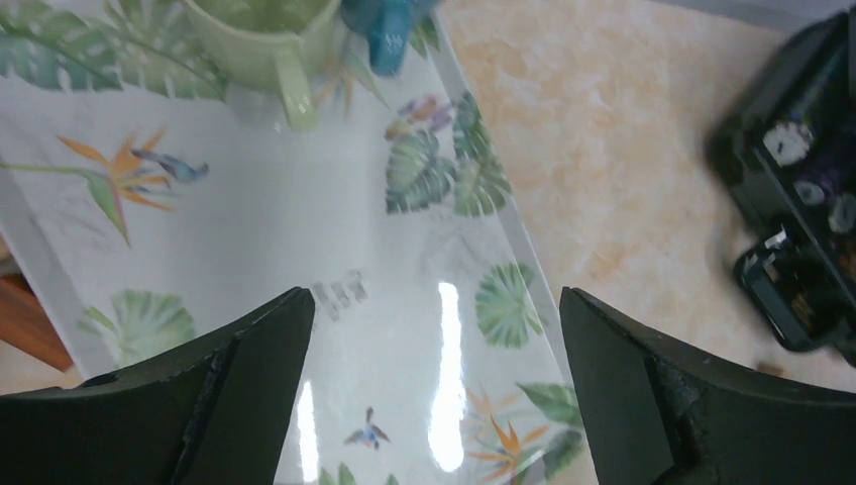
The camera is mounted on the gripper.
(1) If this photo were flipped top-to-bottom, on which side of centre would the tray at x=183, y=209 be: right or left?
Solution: left
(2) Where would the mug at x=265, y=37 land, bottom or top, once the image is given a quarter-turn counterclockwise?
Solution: bottom
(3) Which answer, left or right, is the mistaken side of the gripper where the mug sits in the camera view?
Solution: right
